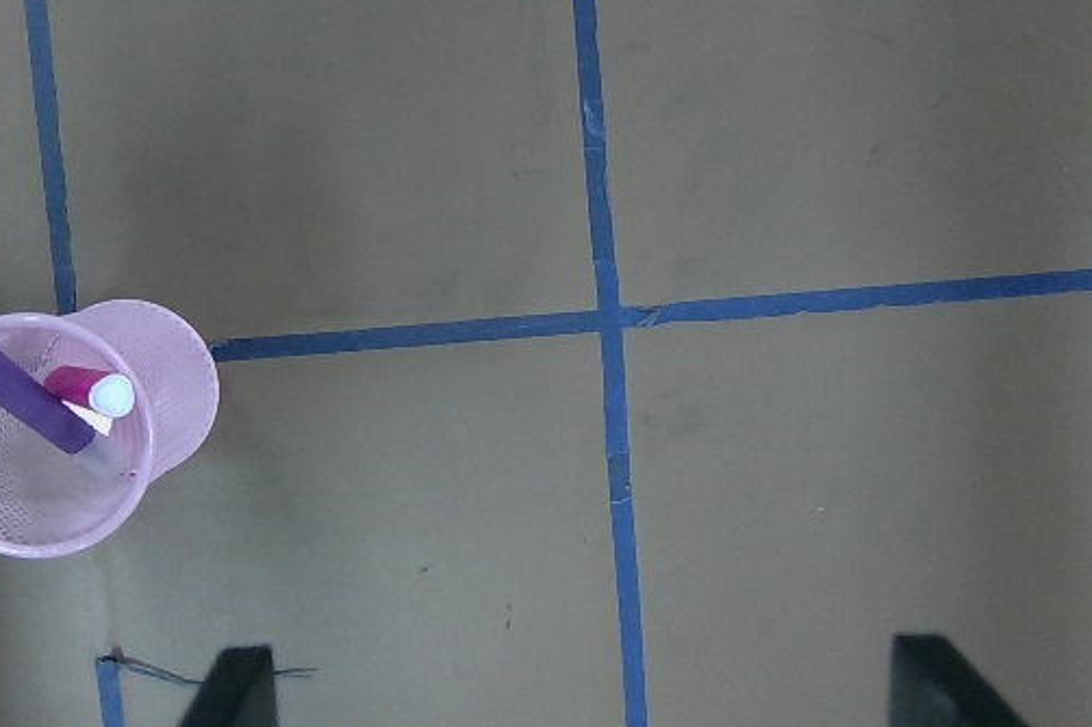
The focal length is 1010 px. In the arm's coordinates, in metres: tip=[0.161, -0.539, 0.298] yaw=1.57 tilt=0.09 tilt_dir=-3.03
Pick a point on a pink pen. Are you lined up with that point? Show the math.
Pink pen: pixel (103, 391)
Going straight down, the gripper lands at: (537, 411)
Error right in the image ~ -0.154 m
Error up in the image ~ 0.025 m
Image right, in the arm's axes = (cos(yaw), sin(yaw)) = (cos(1.57), sin(1.57)) = (0.001, 1.000)
Image up, in the arm's axes = (-sin(yaw), cos(yaw)) = (-1.000, 0.001)
Move = error right * image right + error up * image up = -0.154 * (0.001, 1.000) + 0.025 * (-1.000, 0.001) = (-0.025, -0.154) m
Goal = tip + move = (0.161, -0.539) + (-0.025, -0.154) = (0.136, -0.693) m
Length of the move = sqrt((-0.025)**2 + (-0.154)**2) = 0.156 m
Lined up (within 0.02 m)? 0.156 >= 0.02, so no
